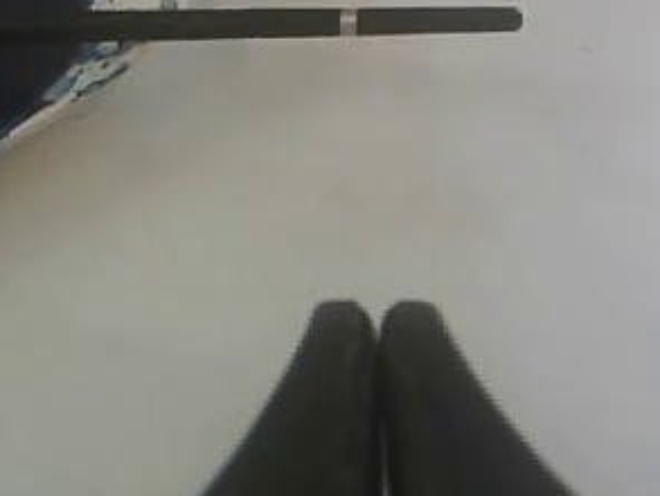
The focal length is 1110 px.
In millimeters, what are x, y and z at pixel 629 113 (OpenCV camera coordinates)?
(109, -48, 399)

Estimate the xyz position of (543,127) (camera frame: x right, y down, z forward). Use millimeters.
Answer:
(77, -43, 394)

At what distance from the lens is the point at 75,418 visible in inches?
12.05

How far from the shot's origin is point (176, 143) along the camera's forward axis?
38.8 cm

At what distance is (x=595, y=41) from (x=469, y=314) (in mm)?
157

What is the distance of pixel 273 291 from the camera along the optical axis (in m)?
0.338

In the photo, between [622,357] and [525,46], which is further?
[525,46]

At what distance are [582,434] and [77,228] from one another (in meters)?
0.166

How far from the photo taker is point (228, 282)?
1.118 feet

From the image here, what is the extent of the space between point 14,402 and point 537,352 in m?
0.144

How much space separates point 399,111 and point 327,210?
59 mm

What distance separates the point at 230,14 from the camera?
1.210 feet

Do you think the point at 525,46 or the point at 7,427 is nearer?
the point at 7,427

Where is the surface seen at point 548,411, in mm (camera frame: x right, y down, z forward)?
(59, 43, 306)

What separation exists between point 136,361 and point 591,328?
0.427 ft

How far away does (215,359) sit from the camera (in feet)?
1.050

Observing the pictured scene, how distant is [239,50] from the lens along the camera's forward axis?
0.429 m

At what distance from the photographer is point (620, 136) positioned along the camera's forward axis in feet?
1.277

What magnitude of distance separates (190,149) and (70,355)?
0.093 m

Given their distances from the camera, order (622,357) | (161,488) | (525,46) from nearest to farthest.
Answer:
1. (161,488)
2. (622,357)
3. (525,46)

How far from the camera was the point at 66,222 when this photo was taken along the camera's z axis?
36.1 cm

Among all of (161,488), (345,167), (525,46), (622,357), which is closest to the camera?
(161,488)

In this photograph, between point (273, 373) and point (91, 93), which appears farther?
point (91, 93)
